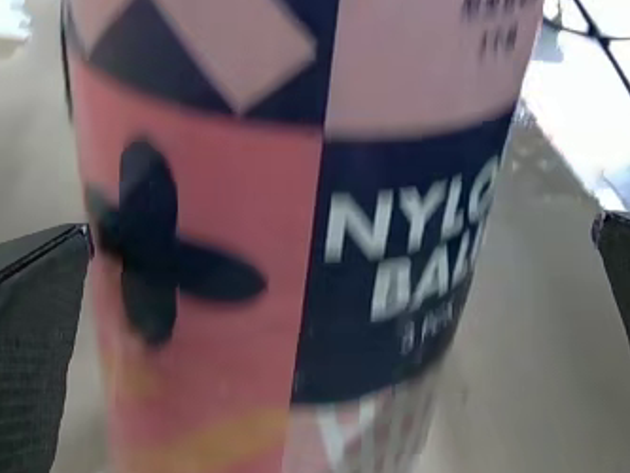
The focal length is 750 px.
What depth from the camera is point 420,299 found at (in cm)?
9.9

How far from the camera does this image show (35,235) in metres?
0.095

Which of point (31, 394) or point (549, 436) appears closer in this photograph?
point (31, 394)

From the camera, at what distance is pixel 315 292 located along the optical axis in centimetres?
9.2

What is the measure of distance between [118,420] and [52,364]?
0.105ft

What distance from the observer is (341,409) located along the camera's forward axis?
104 mm

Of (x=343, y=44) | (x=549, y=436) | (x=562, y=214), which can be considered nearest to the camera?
(x=343, y=44)

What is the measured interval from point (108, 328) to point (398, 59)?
0.195ft

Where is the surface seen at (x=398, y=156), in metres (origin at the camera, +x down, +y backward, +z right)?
(-0.009, -0.084, 0.009)

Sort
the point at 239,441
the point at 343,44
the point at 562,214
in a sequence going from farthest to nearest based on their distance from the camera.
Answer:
the point at 562,214, the point at 239,441, the point at 343,44

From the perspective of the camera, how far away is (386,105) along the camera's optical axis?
0.080 metres

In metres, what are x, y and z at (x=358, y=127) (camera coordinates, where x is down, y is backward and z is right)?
(-0.012, -0.080, 0.005)

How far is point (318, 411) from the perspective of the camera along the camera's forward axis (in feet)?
0.338

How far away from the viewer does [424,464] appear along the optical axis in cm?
15.3

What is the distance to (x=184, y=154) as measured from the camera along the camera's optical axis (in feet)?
0.274

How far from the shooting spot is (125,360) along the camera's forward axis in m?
0.108

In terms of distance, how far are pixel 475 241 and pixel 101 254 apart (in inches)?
2.03

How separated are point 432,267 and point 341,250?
14 mm

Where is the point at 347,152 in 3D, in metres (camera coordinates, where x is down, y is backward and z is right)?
(-0.009, -0.082, 0.004)

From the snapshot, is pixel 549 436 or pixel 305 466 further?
pixel 549 436

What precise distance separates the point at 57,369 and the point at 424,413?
0.189 feet

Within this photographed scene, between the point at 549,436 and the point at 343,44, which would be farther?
the point at 549,436

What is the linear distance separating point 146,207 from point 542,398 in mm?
114
